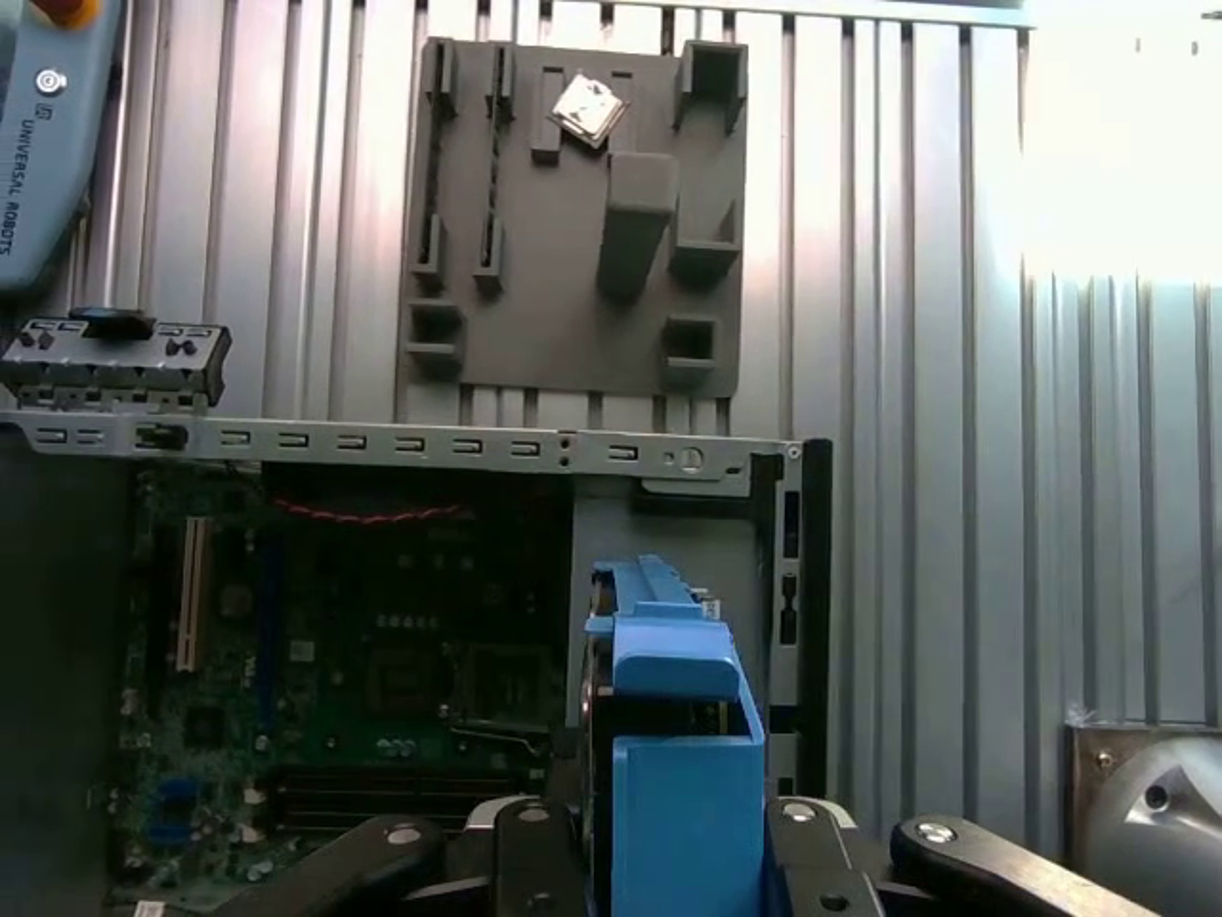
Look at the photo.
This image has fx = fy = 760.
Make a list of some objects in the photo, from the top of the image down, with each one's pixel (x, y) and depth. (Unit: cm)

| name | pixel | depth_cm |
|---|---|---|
| silver cpu chip | [587, 107] | 46.1 |
| green motherboard | [310, 654] | 43.0 |
| silver metal block | [1144, 826] | 43.5 |

